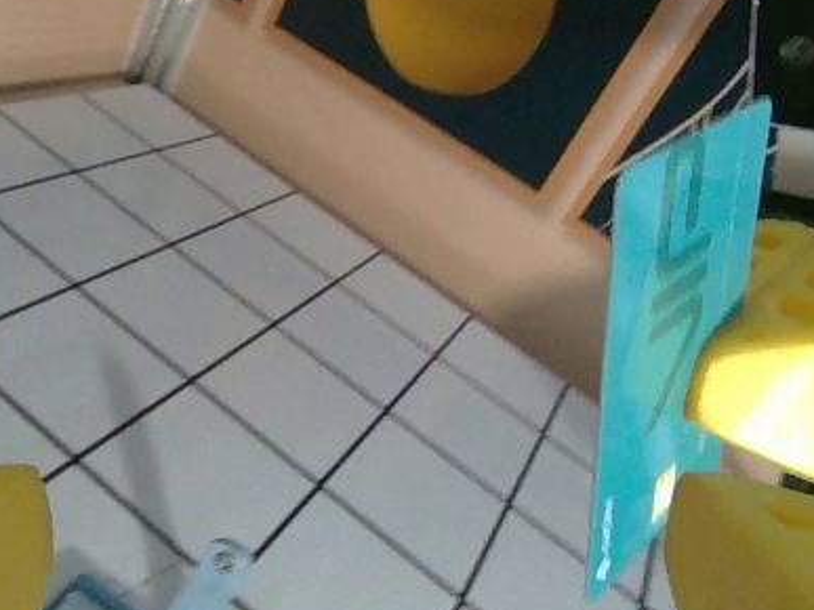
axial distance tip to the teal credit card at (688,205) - 2 inches.
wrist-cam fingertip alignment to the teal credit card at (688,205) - Right 2 inches, up 0 inches.
